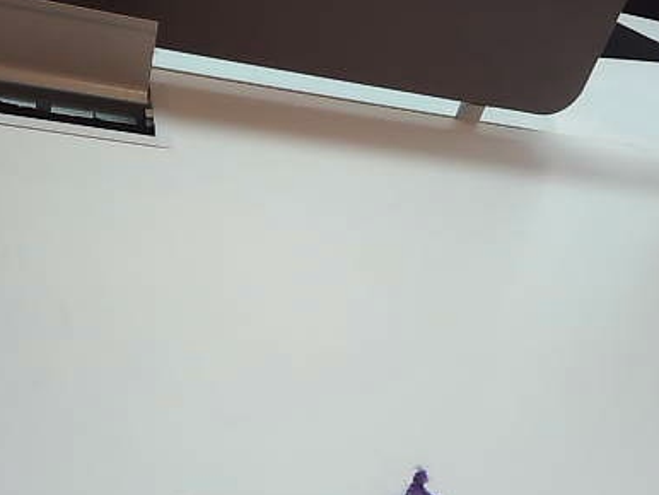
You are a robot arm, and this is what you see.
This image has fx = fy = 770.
Can you tell how far the spot at pixel <272, 227> is from the camera?
A. 77 centimeters
B. 31 centimeters
C. 20 centimeters
D. 49 centimeters
D
Quick one: depth of the spot at pixel <267, 383>?
A. 176 centimeters
B. 36 centimeters
C. 80 centimeters
D. 17 centimeters
B
How far away from the viewer does the spot at pixel <408, 67> sit?
A. 142 centimeters
B. 71 centimeters
B
Tell me the distance between the camera and the spot at pixel <19, 234>.
A. 22 centimeters
B. 41 centimeters
B
how far away is the spot at pixel <115, 441> from the camera in this shot
A. 31 centimeters
B. 9 centimeters
C. 20 centimeters
D. 14 centimeters
A
the depth at the spot at pixel <58, 429>?
A. 61 centimeters
B. 30 centimeters
B
how far the spot at pixel <272, 227> from the spot at pixel <19, 234>
A. 15 centimeters
B. 62 centimeters
C. 25 centimeters
D. 39 centimeters
A
